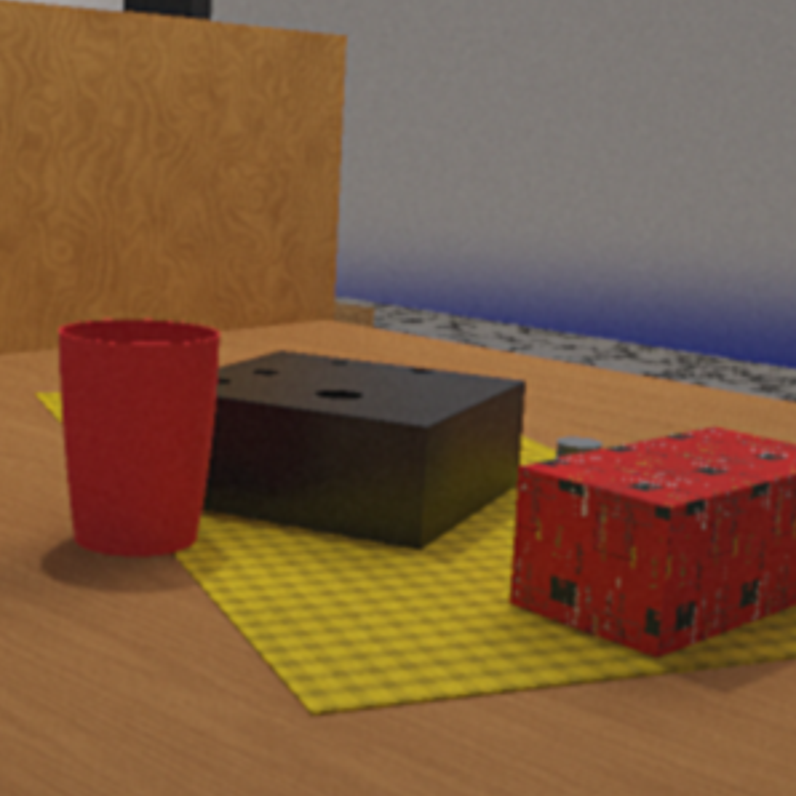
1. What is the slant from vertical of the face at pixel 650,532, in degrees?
0°
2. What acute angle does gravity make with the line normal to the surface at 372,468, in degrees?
90°
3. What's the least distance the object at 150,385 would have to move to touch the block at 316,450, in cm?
2.6 cm
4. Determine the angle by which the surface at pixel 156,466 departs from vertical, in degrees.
5°
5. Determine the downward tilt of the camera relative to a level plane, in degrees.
11°
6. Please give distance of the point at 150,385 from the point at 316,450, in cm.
11.7 cm
